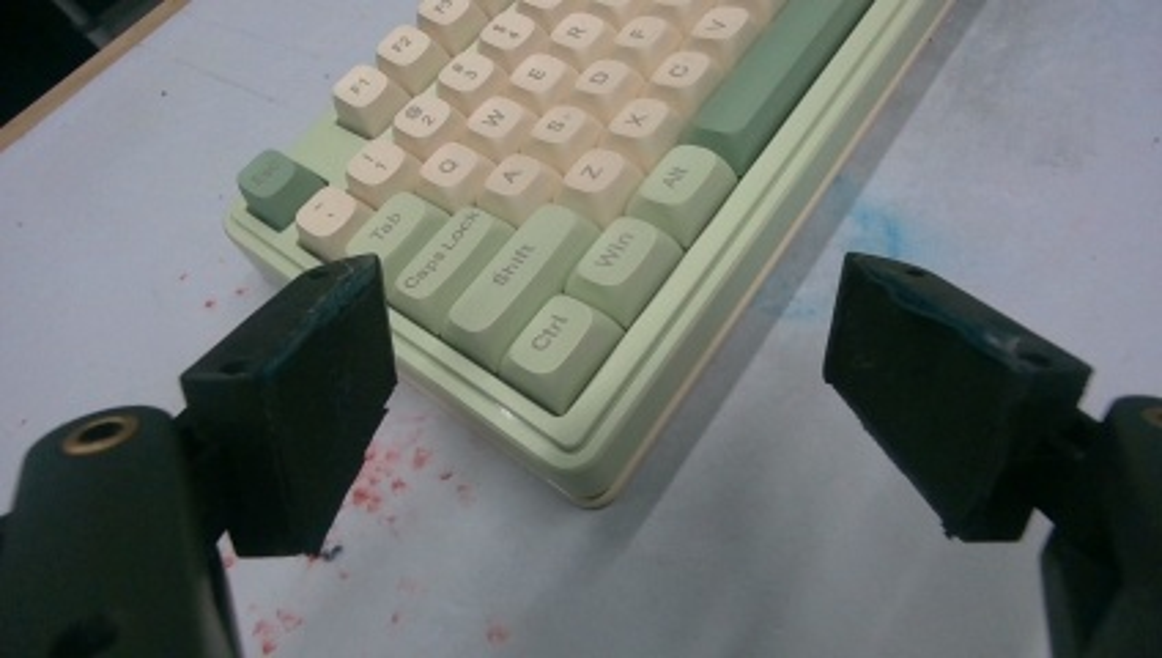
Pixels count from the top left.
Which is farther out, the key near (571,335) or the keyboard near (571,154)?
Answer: The keyboard.
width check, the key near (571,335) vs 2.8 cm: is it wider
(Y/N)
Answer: N.
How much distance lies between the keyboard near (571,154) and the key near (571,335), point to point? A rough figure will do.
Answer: 5 cm.
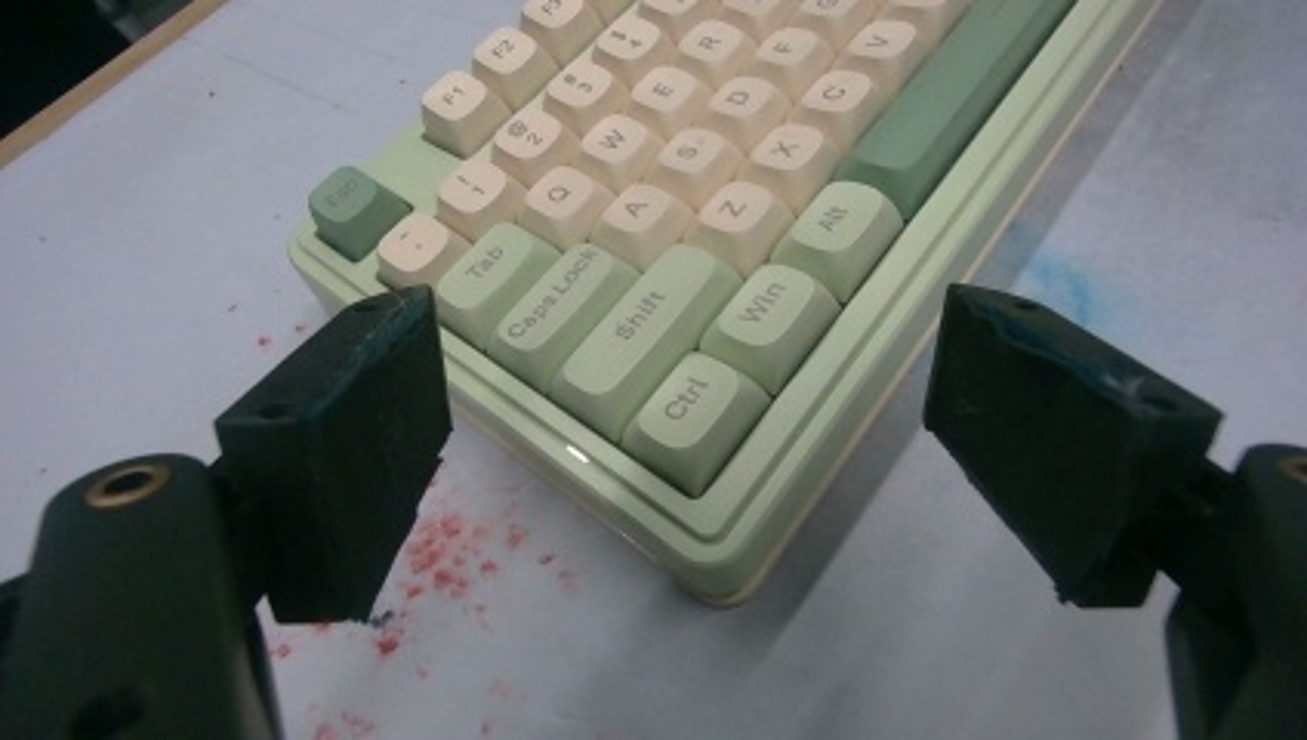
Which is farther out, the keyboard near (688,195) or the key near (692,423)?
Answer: The keyboard.
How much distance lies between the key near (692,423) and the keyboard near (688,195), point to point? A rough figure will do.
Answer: 6 cm.
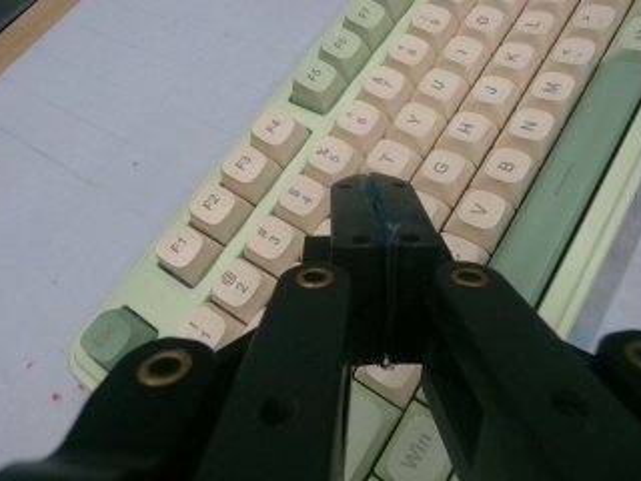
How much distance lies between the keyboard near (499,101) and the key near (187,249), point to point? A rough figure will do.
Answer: 12 cm.
